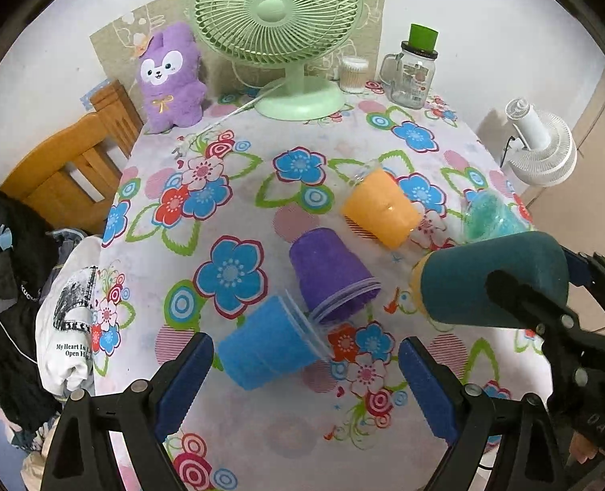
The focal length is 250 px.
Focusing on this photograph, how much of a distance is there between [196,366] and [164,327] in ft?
0.617

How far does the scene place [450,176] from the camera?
0.328 m

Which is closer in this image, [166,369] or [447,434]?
[447,434]

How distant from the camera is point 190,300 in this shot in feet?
0.820

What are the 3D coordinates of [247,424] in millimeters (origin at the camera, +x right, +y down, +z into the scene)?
(-55, 173, 188)

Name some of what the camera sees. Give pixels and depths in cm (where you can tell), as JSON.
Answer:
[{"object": "white fan", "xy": [542, 144]}, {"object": "purple plush toy", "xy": [170, 76], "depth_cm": 31.7}, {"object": "green lid", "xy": [423, 38]}, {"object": "blue cup", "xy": [266, 344], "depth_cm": 17.1}, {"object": "orange cup", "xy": [382, 212], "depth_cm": 23.3}, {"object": "purple cup", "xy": [330, 274], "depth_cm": 19.2}]

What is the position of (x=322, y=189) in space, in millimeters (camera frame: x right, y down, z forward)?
(26, -73, 314)

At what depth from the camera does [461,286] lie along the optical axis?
0.399 ft

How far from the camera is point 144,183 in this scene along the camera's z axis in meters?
0.343

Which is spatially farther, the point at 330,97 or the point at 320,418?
the point at 330,97

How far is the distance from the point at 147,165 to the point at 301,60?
31.2 centimetres

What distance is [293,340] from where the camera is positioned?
16.6 cm

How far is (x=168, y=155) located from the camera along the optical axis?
14.60 inches

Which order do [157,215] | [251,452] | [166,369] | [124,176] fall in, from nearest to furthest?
[166,369]
[251,452]
[157,215]
[124,176]

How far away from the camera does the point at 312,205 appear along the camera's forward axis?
302mm

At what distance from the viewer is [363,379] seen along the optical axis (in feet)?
0.681

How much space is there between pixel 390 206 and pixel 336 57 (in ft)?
1.424

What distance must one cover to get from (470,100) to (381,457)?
2.890 feet
